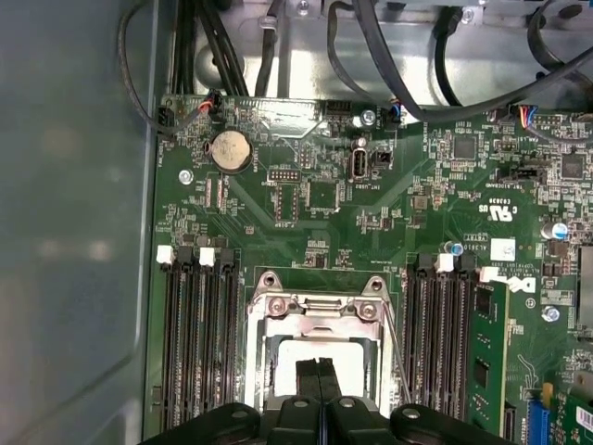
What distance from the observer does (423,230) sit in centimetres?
19.3

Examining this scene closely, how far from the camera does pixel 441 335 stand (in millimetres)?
188

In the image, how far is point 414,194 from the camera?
19.3 cm

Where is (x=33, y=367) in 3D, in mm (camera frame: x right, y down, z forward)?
(-80, 43, 112)

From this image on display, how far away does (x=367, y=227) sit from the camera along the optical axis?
0.193 meters

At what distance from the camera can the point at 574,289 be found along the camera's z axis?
192 millimetres

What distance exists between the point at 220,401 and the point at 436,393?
0.367 ft

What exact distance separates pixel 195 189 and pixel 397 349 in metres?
0.134

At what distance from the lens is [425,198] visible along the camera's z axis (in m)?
0.191

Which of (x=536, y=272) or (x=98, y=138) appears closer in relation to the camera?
(x=98, y=138)

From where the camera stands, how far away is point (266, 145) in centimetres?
19.4

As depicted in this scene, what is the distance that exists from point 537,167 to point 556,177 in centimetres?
1.4

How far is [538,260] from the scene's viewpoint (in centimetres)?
19.2

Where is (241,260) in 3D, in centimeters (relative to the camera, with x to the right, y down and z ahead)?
(-2.8, 1.8, 19.2)

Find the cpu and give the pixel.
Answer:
(320, 350)

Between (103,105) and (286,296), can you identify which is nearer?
(103,105)

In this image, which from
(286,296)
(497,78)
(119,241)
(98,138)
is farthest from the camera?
(497,78)

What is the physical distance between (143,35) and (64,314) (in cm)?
13.3
